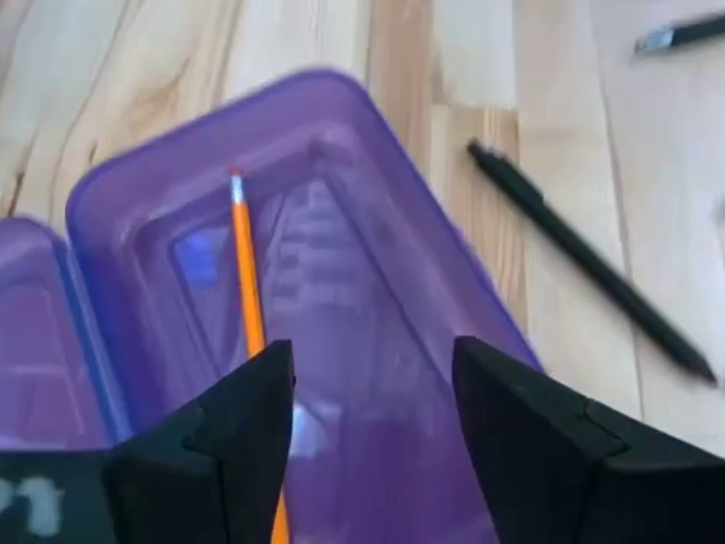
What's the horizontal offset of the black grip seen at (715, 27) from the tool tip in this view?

0.191 metres right

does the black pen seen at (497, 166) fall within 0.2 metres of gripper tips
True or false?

True

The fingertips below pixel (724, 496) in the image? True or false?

False

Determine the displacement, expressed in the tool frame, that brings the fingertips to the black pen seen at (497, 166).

0.069 metres right, then 0.024 metres up, then 0.145 metres forward

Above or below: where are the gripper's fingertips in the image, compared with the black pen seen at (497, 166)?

Below

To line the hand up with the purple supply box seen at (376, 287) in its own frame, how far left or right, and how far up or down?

0.009 metres right, then 0.025 metres down

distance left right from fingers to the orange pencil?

0.053 metres left

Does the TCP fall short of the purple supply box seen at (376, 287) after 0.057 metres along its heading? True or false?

True

